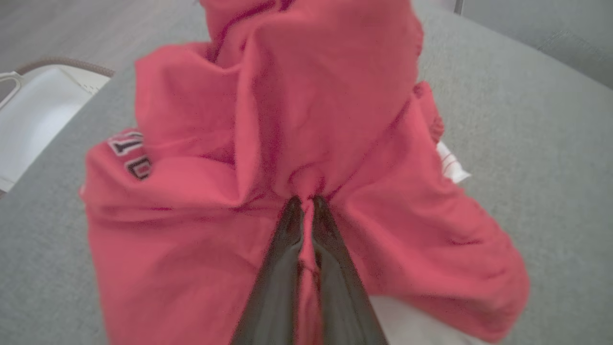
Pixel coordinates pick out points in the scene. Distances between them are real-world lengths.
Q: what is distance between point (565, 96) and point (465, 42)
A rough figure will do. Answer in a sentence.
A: Point (565, 96) and point (465, 42) are 9 cm apart.
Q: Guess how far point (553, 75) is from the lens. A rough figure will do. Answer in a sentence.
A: From where the picture was taken, point (553, 75) is about 18 cm away.
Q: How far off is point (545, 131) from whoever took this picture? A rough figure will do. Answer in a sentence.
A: The distance from the camera to point (545, 131) is 15 cm.
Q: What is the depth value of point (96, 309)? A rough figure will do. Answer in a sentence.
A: Point (96, 309) lies at roughly 9 cm from the camera.
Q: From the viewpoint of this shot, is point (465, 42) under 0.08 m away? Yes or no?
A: No
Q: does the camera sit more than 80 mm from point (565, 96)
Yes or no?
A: Yes
